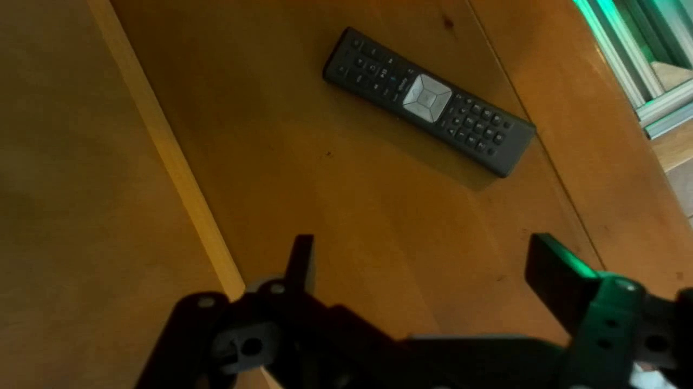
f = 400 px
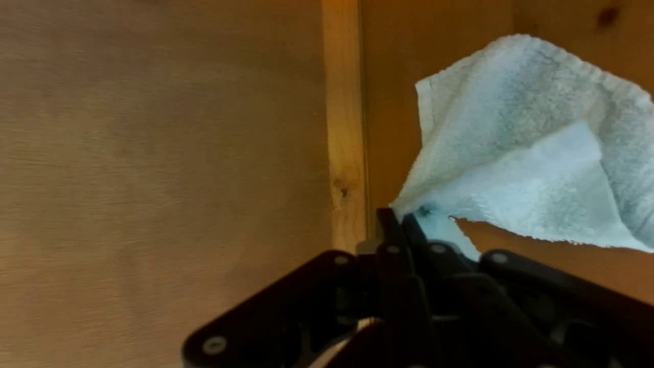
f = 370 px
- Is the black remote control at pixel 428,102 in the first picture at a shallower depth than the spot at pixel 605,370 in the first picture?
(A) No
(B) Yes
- A
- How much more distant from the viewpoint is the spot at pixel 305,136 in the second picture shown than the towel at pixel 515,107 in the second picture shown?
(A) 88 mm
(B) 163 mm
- B
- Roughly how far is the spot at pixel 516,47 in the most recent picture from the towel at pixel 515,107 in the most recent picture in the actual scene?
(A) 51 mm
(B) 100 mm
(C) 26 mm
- C
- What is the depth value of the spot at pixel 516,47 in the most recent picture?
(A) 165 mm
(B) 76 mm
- A
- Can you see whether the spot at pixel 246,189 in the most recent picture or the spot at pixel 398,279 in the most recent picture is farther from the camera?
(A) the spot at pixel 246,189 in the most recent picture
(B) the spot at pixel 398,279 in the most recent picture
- A
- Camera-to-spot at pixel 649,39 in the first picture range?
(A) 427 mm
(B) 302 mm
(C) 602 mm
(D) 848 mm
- A
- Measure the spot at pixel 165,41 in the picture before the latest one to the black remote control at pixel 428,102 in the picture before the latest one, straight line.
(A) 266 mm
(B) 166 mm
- A
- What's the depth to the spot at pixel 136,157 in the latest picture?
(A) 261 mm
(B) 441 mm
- A
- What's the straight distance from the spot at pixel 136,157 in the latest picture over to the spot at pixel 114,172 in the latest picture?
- 17 mm.
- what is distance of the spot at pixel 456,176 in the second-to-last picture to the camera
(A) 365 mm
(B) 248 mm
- A
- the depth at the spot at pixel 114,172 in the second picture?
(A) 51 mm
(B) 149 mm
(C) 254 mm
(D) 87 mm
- C
